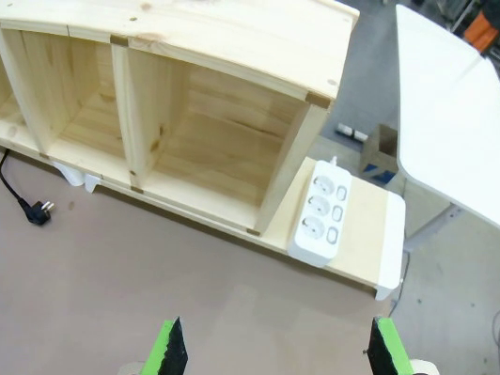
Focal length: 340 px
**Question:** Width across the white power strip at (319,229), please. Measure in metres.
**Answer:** I'd estimate 0.069 metres.

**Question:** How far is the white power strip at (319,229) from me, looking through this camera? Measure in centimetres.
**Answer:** It's about 50.2 centimetres away.

